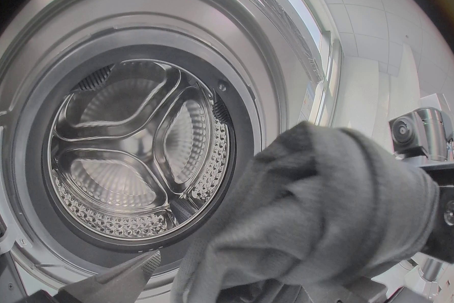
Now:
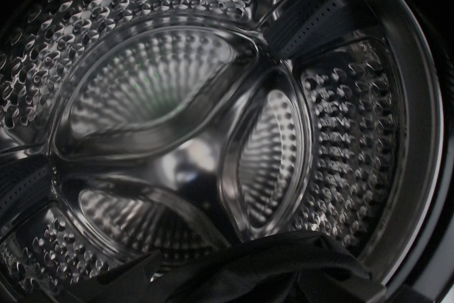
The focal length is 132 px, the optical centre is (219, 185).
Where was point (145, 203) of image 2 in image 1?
[113, 165]
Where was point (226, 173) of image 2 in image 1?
[158, 147]
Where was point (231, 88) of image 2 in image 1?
[162, 100]
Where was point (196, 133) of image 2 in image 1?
[143, 127]
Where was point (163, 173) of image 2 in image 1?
[126, 147]
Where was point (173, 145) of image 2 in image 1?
[131, 133]
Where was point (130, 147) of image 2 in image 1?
[108, 134]
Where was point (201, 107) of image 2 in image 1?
[145, 114]
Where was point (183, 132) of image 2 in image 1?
[136, 127]
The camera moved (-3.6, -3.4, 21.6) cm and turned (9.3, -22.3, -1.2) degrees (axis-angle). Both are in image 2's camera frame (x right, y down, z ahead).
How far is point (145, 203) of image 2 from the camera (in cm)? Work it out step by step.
Match in image 1: (113, 165)
Lens distortion: too large to triangulate
Estimated depth ≈ 19.1 cm
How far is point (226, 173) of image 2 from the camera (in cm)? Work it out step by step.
Match in image 1: (158, 147)
Lens distortion: too large to triangulate
Estimated depth ≈ 19.2 cm
